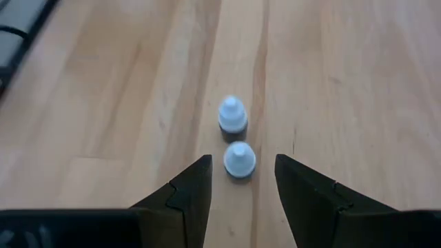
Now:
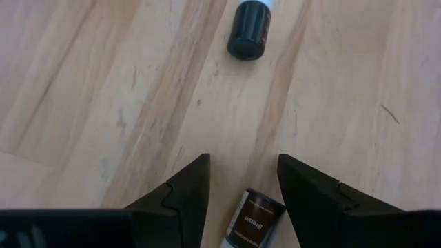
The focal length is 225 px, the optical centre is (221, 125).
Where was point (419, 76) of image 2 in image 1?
[354, 76]
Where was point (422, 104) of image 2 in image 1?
[362, 90]
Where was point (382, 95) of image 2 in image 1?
[335, 92]
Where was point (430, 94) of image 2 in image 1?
[365, 84]
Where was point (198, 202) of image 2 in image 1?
on the gripper
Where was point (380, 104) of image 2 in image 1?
[335, 97]
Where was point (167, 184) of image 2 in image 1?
on the gripper
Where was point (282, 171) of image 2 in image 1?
on the gripper
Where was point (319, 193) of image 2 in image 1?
on the gripper
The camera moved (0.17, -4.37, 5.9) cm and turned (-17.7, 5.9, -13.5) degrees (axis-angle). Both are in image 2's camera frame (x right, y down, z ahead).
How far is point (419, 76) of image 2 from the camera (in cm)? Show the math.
In image 1: (354, 76)
Lens distortion: small
With the camera's turn undone = (354, 76) rotated by (17.7, -5.9, 13.5) degrees = (352, 35)
Parallax in x = 352 - 419 = -67 px
Pixels from centre = 352 - 221 = 131 px
Depth = (focal length * move right - pixels from centre * move ahead) / parallax = (225 * 0.17 - 131 * 5.9) / (-67) = (38.25 - 772.9) / (-67) = -734.65 / (-67) = 11.0 cm
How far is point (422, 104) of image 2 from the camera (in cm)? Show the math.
In image 1: (362, 90)
Lens distortion: small
With the camera's turn undone = (362, 90) rotated by (17.7, -5.9, 13.5) degrees = (353, 52)
Parallax in x = 353 - 422 = -69 px
Pixels from centre = 353 - 221 = 132 px
Depth = (focal length * move right - pixels from centre * move ahead) / parallax = (225 * 0.17 - 132 * 5.9) / (-69) = (38.25 - 778.8) / (-69) = -740.55 / (-69) = 10.7 cm
